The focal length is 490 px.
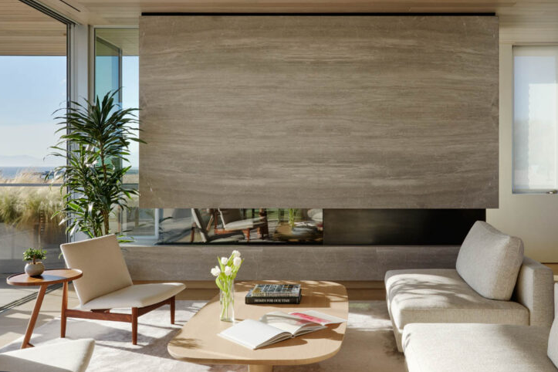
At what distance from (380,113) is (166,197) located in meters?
2.38

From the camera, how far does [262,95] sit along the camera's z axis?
5034 mm

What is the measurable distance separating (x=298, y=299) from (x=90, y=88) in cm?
376

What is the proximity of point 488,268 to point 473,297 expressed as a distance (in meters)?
0.22

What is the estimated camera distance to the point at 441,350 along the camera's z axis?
2.19m

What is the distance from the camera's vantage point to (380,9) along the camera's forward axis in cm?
483

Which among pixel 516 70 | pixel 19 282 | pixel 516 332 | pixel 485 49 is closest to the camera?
pixel 516 332

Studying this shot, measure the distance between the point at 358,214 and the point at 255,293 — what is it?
2.16 metres

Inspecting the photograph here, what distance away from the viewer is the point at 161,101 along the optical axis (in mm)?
5133

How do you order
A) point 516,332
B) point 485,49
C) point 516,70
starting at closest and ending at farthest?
point 516,332, point 485,49, point 516,70

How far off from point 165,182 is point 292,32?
203cm

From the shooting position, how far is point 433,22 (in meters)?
4.88

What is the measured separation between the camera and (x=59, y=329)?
388 centimetres

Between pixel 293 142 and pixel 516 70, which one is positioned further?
pixel 516 70

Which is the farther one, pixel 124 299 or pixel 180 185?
pixel 180 185

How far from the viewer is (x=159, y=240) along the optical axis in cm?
536

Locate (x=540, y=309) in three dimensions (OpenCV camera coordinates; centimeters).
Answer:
(158, 75, 289)

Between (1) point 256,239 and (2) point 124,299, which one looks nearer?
(2) point 124,299

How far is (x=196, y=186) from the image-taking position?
16.9ft

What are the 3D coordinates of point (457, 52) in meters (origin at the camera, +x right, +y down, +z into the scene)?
(1.83, -1.37, 4.86)

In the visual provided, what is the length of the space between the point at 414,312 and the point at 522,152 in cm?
410

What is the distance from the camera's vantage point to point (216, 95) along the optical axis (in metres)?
5.08

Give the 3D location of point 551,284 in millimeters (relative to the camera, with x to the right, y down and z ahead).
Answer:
(1660, 600, 2903)
